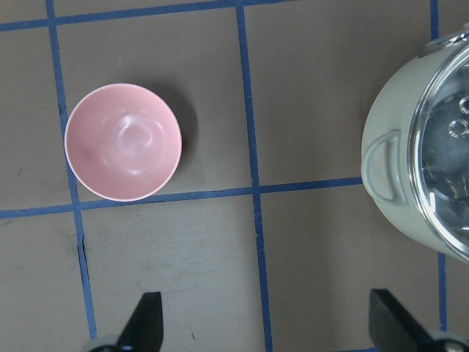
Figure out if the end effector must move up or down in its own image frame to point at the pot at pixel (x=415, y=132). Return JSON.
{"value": "up"}
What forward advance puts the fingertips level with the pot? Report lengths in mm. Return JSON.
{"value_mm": 152}
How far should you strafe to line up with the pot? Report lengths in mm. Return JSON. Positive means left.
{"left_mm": -148}
